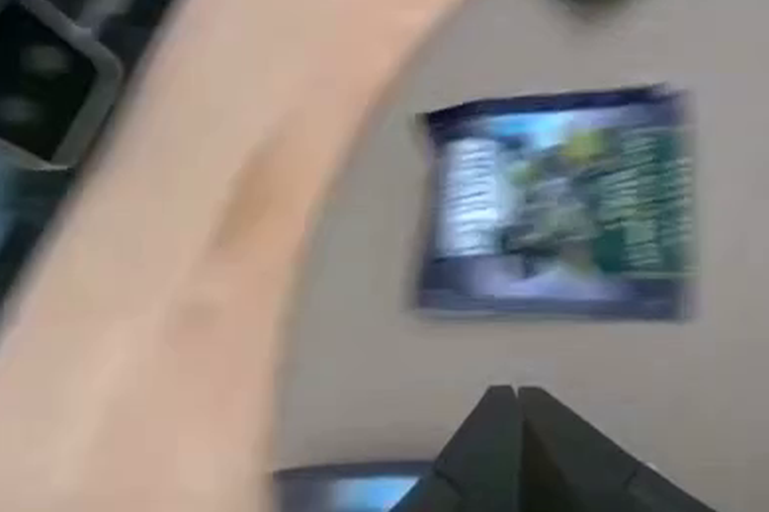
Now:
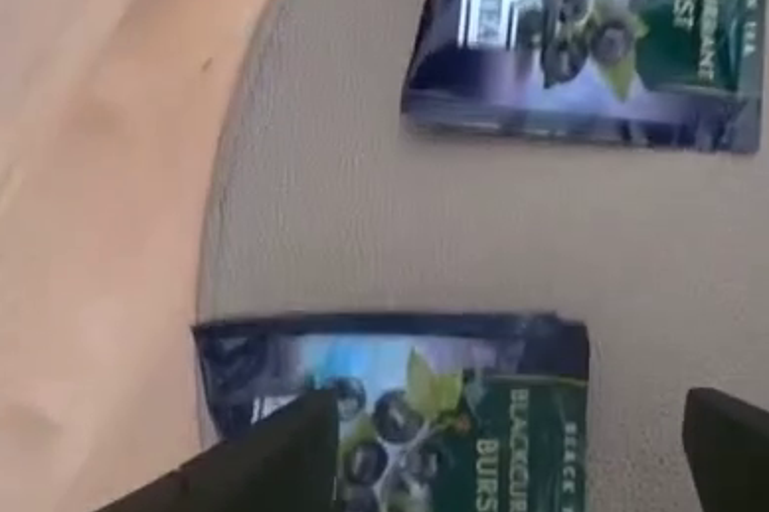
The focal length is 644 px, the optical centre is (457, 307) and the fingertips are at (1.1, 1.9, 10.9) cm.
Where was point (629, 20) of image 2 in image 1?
[586, 226]
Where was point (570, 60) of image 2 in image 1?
[541, 259]
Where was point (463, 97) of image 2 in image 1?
[463, 293]
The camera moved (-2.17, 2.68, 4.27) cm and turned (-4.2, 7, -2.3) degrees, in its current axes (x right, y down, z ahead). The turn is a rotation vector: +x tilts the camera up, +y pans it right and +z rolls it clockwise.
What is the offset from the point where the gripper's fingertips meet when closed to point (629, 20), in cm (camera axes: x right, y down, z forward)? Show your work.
In image 1: (586, 226)
Lens distortion: small
Without the rotation = (586, 226) rotated by (4.2, -7, 2.3) degrees = (511, 183)
Parallax in y = 183 - 20 = 163 px
Pixels from centre = 183 - 307 = -124 px
Depth = (focal length · move down - pixels from centre · move ahead) / parallax = (644 · 2.68 - (-124) · 4.27) / 163 = (1725.92 - (-529.48)) / 163 = 2255.4 / 163 = 13.8 cm
Right of the camera = (x - centre x) · depth / focal length = (629 - 457) · 13.8 / 644 = 3.7 cm
Down from the camera = (y - centre y) · depth / focal length = (20 - 307) · 13.8 / 644 = -6.2 cm
Offset = (right, down, depth) - fingertips = (3.7, -6.2, 13.8) - (1.1, 1.9, 10.9) = (2.6, -8.1, 2.9) cm
Between the fingers? no
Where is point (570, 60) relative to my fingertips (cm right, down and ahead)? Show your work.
In image 1: (541, 259)
Lens distortion: small
Without the rotation = (541, 259) rotated by (4.2, -7, 2.3) degrees = (465, 214)
Parallax in y = 214 - 60 = 154 px
Pixels from centre = 214 - 307 = -93 px
Depth = (focal length · move down - pixels from centre · move ahead) / parallax = (644 · 2.68 - (-93) · 4.27) / 154 = (1725.92 - (-397.11)) / 154 = 2123.03 / 154 = 13.8 cm
Right of the camera = (x - centre x) · depth / focal length = (570 - 457) · 13.8 / 644 = 2.4 cm
Down from the camera = (y - centre y) · depth / focal length = (60 - 307) · 13.8 / 644 = -5.3 cm
Offset = (right, down, depth) - fingertips = (2.4, -5.3, 13.8) - (1.1, 1.9, 10.9) = (1.3, -7.2, 2.9) cm
Between the fingers? no
